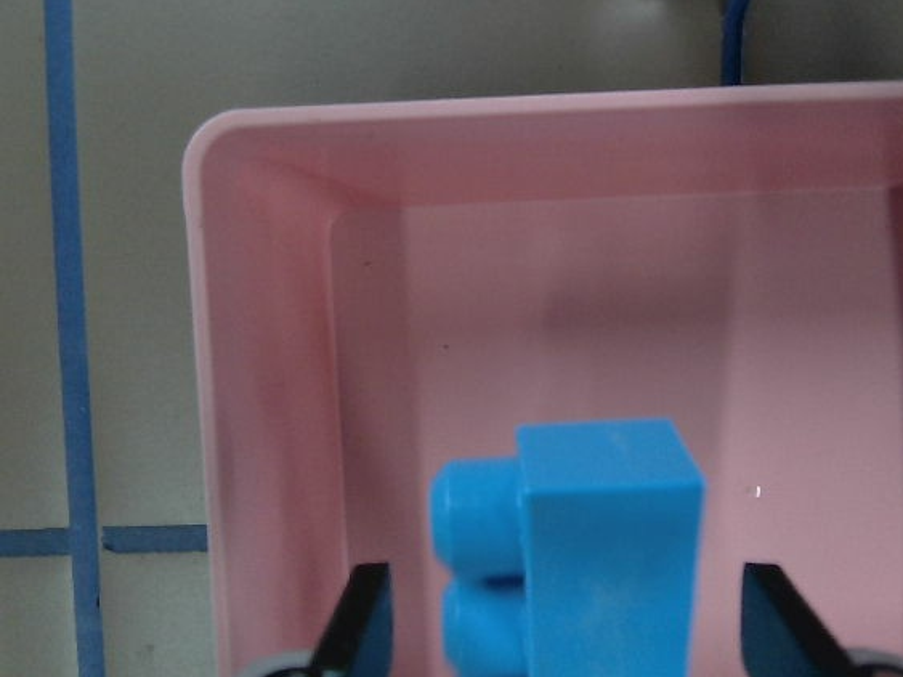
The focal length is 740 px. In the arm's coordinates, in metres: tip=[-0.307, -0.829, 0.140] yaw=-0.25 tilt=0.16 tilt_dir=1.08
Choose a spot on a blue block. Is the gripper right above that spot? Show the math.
Blue block: pixel (568, 541)
Spot straight below the gripper: (566, 559)
Gap right in the image ≈ 0.001 m
Gap up in the image ≈ 0.005 m
Image right, in the arm's axes = (cos(yaw), sin(yaw)) = (cos(-0.25), sin(-0.25)) = (0.969, -0.247)
Image up, in the arm's axes = (-sin(yaw), cos(yaw)) = (0.247, 0.969)
Move = gap right · image right + gap up · image up = 0.001 · (0.969, -0.247) + 0.005 · (0.247, 0.969) = (0.002, 0.005) m
New position = tip + move = (-0.307, -0.829) + (0.002, 0.005) = (-0.305, -0.824) m
Distance to move = √(0.002² + 0.005²) = 0.005 m
Lined up (within 0.02 m)? 0.005 < 0.02, so yes
